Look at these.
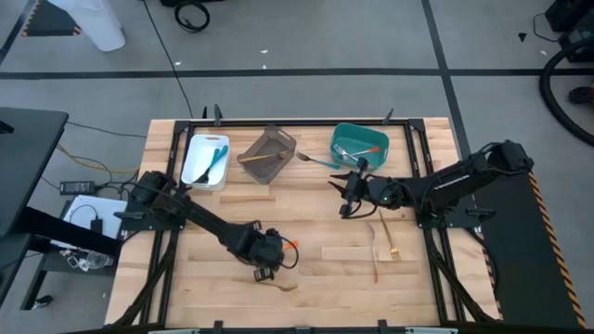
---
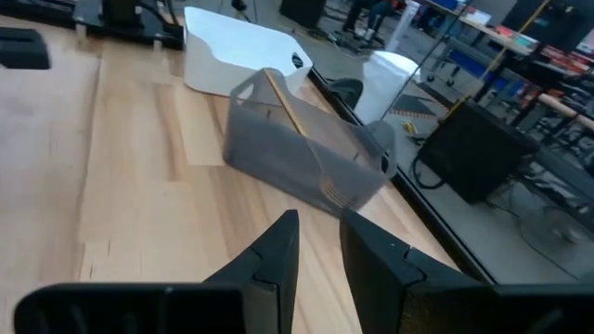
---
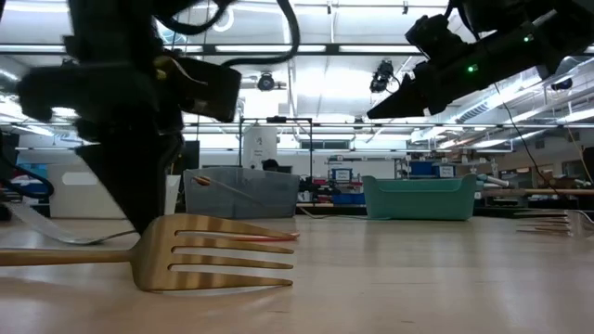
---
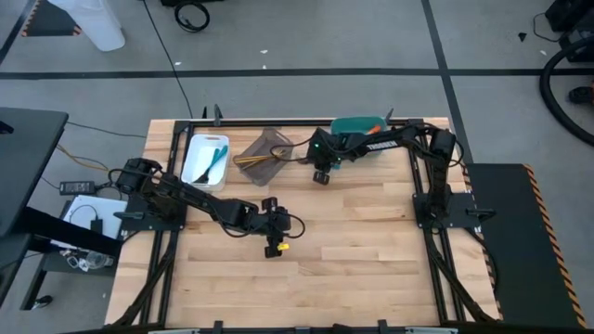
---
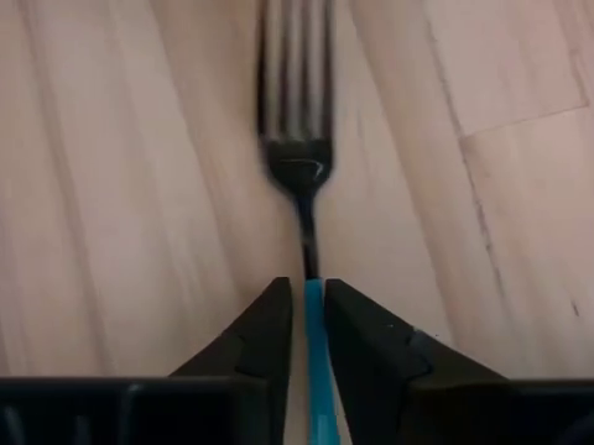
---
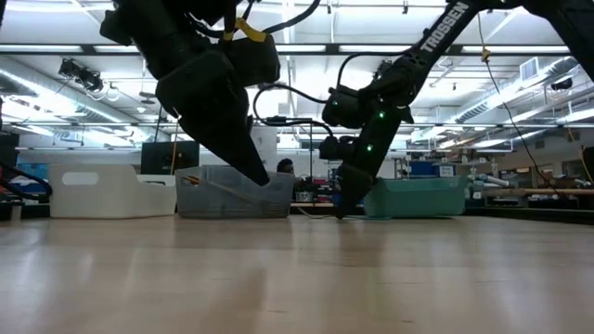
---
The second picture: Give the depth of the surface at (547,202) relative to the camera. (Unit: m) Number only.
2.27
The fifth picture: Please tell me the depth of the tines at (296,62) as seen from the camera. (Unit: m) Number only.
0.11
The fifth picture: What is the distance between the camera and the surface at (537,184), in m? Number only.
0.12
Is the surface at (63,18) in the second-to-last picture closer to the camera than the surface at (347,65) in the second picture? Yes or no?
Yes.
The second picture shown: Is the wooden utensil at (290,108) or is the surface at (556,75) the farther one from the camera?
surface at (556,75)
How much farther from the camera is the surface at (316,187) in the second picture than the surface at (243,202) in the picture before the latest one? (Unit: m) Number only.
0.23
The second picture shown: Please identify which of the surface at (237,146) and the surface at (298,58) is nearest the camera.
surface at (237,146)
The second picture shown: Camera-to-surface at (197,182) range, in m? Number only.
0.32
